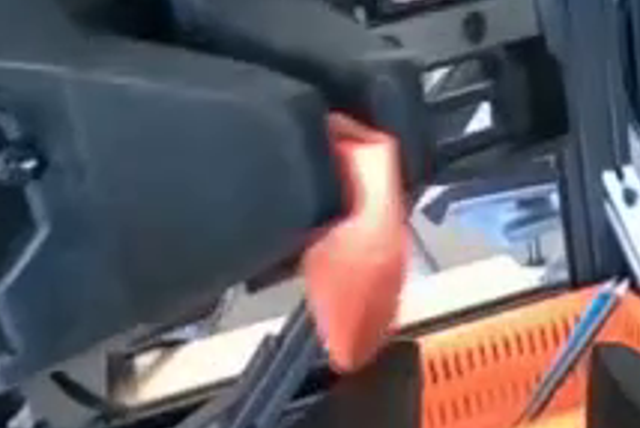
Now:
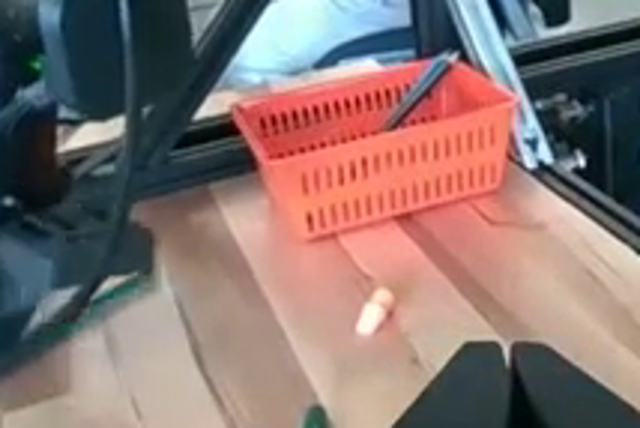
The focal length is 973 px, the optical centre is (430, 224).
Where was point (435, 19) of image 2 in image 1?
[593, 234]
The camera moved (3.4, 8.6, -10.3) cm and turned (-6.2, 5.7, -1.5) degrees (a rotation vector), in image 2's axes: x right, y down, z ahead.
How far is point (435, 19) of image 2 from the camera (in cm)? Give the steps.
Match in image 1: (593, 234)
Lens distortion: small
Without the rotation = (593, 234) rotated by (6.2, -5.7, 1.5) degrees = (496, 132)
Disparity in y = 132 - 19 = 113 px
Pixels from centre = 132 - 224 = -92 px
Depth = (focal length * move down - pixels from centre * move ahead) / disparity = (973 * 8.6 - (-92) * (-10.3)) / 113 = (8367.8 - 947.6) / 113 = 7420.2 / 113 = 65.7 cm
